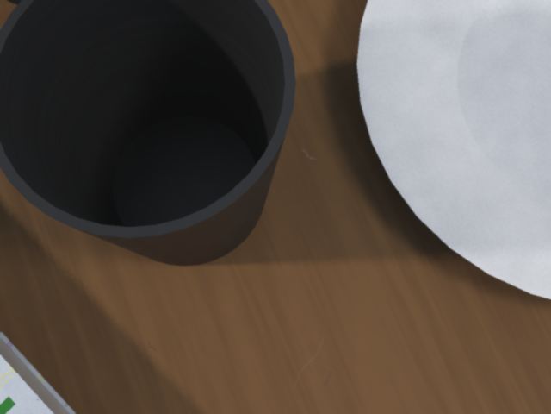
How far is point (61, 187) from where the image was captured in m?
0.28

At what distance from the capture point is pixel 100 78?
1.008ft

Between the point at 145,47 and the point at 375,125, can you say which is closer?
the point at 145,47

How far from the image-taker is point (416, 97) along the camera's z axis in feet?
1.12

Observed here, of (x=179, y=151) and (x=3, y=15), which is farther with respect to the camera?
(x=3, y=15)

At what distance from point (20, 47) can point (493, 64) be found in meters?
0.18

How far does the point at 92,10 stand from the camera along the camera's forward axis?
0.28 m

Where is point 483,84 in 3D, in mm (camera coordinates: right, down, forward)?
(81, -47, 349)

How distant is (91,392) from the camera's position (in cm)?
32.7

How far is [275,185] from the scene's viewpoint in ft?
1.13

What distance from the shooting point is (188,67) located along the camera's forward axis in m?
0.32

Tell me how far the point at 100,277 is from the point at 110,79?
7.6 cm

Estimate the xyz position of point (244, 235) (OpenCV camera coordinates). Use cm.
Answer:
(-1.1, 1.1, 32.9)

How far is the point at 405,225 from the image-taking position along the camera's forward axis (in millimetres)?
339

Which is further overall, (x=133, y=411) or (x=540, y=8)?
(x=540, y=8)

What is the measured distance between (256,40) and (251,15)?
11mm

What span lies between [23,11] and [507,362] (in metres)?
0.20

